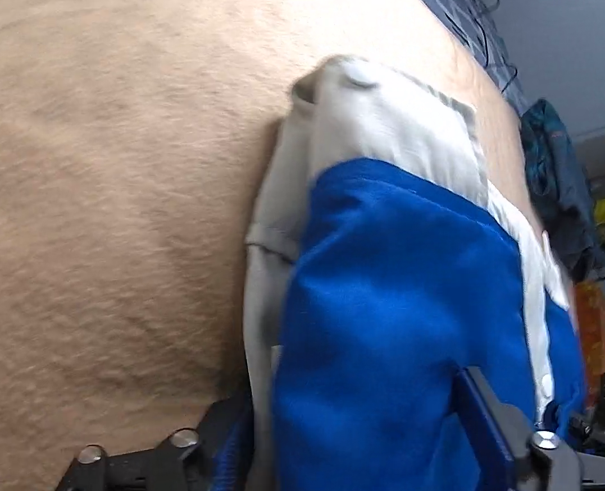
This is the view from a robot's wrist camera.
estimated depth of the spot at pixel (108, 98) ... 10.3 centimetres
3D dist the spot at pixel (68, 280) to the spot at pixel (489, 154) ... 39.0 centimetres
camera-to-spot at pixel (90, 228) distance ... 9.4 centimetres
